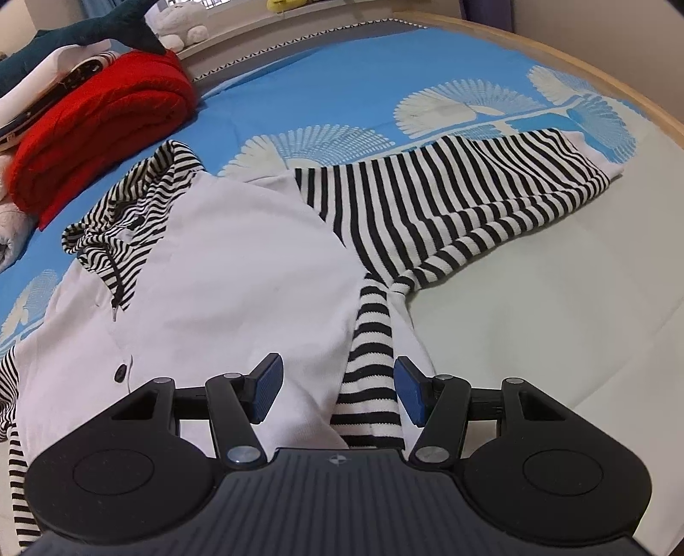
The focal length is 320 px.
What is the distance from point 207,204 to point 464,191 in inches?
11.35

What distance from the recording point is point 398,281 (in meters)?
0.26

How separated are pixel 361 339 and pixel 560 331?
0.16 m

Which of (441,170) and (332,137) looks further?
(332,137)

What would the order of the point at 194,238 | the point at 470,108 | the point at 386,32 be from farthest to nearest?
the point at 386,32
the point at 470,108
the point at 194,238

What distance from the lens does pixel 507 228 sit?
0.26m

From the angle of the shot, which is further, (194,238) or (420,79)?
(420,79)

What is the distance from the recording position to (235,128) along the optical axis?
20.91 inches

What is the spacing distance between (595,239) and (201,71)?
126.7 cm

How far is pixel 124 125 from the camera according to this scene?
54.8cm

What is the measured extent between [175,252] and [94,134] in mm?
550

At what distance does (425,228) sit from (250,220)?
17.7 centimetres

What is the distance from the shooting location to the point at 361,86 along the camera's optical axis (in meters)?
0.53

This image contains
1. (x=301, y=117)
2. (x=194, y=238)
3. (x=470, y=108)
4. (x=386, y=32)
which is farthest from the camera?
(x=386, y=32)

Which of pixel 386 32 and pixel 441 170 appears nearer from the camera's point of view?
pixel 441 170

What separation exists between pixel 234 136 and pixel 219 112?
192mm

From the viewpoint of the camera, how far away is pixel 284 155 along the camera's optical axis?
0.42 m

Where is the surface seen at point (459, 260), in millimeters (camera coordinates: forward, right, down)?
(257, 104, -23)

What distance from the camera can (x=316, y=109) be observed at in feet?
1.65

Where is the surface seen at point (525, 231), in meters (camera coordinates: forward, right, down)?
(0.260, 0.177, -0.053)

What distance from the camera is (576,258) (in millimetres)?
238

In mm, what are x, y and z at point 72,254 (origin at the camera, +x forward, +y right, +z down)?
(451, -516, -65)

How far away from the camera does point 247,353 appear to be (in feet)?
0.78
